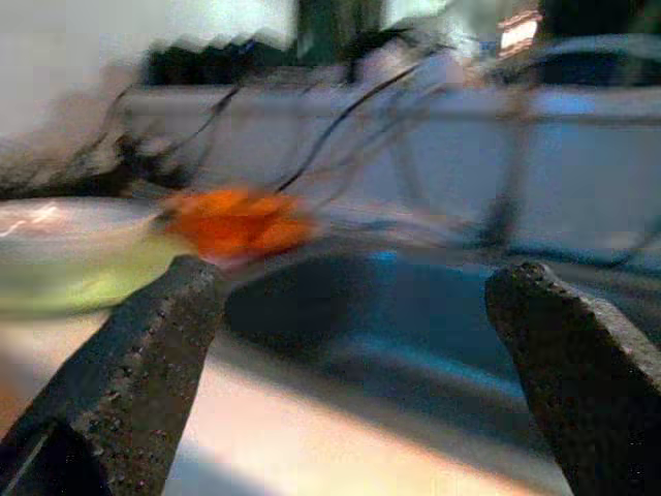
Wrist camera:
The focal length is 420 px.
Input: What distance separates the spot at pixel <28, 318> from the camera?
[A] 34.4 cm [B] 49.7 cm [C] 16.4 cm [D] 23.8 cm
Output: [A] 34.4 cm
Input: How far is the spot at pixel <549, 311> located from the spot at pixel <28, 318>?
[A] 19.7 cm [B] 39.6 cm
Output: [B] 39.6 cm
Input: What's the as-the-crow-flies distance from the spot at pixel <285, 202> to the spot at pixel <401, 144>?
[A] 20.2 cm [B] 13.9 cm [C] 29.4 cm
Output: [A] 20.2 cm
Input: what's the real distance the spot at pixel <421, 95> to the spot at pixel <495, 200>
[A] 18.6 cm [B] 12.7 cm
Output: [A] 18.6 cm
